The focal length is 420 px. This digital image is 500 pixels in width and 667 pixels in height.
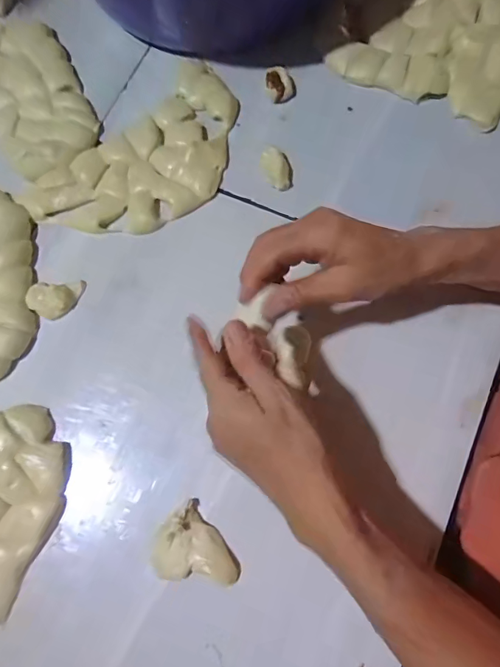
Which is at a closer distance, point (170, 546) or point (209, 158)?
point (170, 546)

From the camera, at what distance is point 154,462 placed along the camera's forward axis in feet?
2.50

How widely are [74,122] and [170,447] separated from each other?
551 mm

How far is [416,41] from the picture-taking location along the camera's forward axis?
1.612ft

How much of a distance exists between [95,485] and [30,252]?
0.44 m

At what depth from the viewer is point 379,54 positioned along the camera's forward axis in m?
0.49

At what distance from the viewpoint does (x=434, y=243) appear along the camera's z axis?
1.009 ft

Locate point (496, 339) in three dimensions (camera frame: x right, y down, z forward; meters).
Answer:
(0.233, 0.005, 0.402)

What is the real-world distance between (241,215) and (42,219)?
220 mm

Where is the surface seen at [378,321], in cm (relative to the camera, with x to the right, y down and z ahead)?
(12.9, -1.2, 42.8)

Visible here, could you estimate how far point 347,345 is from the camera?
414 mm

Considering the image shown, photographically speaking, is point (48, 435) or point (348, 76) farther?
point (348, 76)

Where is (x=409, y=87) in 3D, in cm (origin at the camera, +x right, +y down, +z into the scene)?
(18.3, -28.4, 48.7)

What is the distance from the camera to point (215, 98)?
48.2 centimetres

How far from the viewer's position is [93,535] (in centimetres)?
69.9

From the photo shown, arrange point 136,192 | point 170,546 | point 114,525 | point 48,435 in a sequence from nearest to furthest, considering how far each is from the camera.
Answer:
point 170,546, point 48,435, point 136,192, point 114,525

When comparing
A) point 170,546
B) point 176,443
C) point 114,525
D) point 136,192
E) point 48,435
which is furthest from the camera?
point 176,443

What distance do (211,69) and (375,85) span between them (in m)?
0.19

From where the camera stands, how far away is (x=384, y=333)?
16.36 inches

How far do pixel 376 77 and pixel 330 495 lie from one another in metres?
0.47

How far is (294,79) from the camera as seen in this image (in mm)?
492

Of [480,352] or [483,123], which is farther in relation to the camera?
[483,123]

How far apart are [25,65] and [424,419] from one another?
0.59 meters
